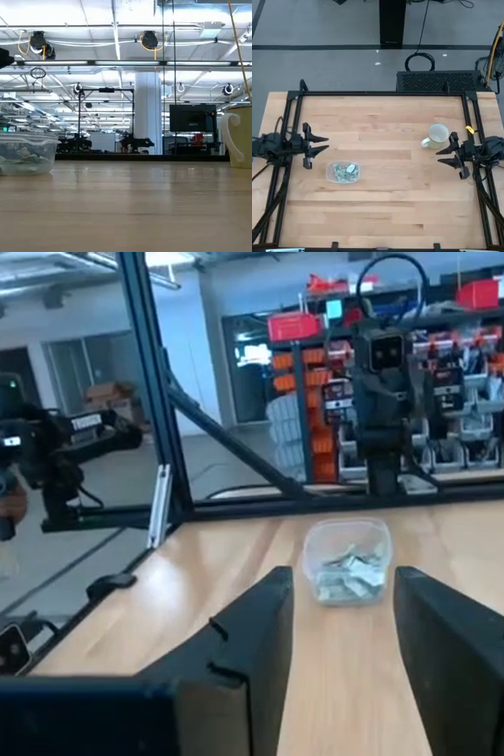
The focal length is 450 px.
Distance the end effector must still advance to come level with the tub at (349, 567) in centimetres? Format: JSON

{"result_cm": 33.7}

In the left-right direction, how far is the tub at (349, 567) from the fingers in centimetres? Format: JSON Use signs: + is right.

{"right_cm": 4.4}

